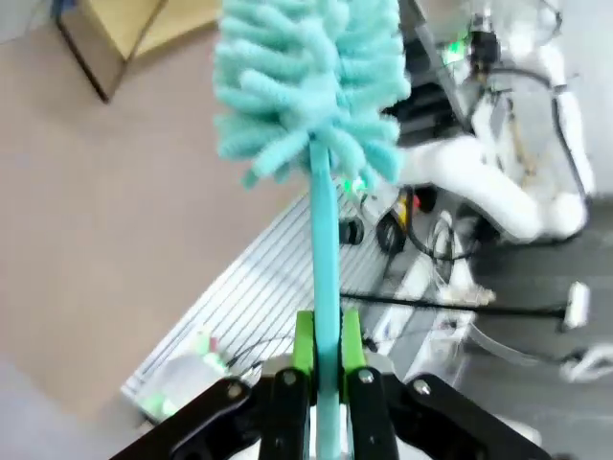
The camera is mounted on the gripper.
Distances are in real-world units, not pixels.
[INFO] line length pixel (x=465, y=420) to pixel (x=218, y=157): 63.8 centimeters.
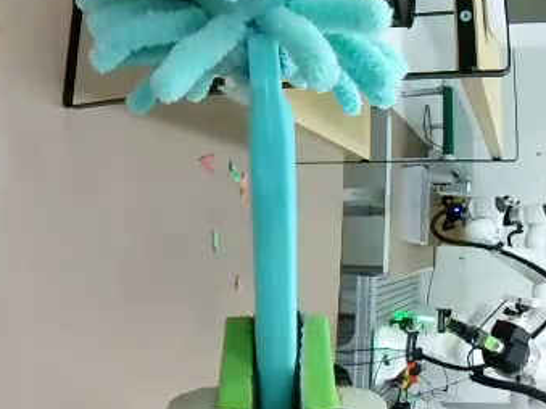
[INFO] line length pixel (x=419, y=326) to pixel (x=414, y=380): 34.7 centimeters.
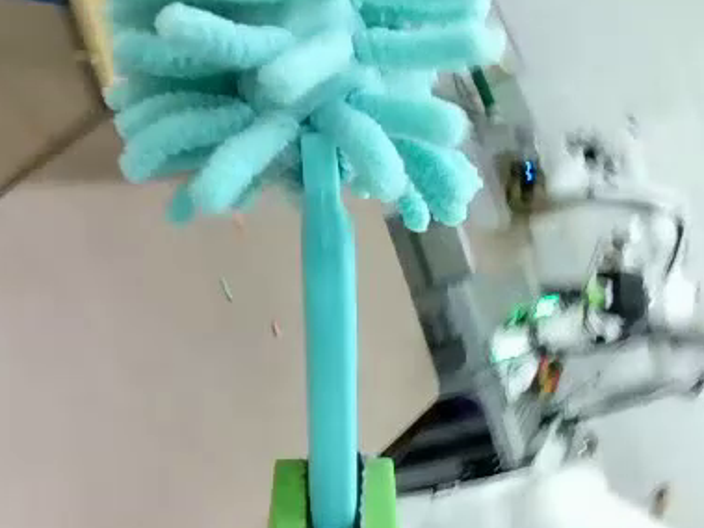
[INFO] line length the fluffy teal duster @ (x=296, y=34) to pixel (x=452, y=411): 262.0 centimeters.
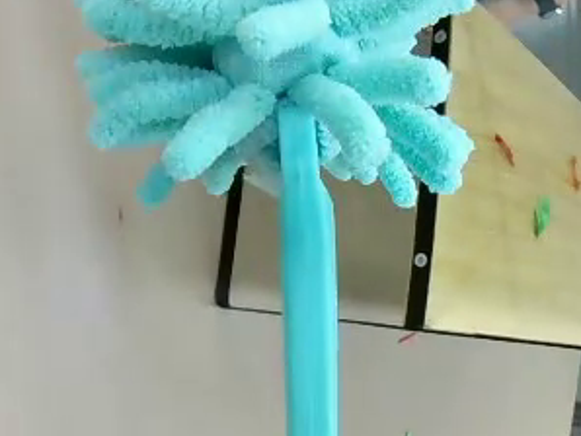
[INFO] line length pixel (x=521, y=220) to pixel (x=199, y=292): 22.0 centimeters.
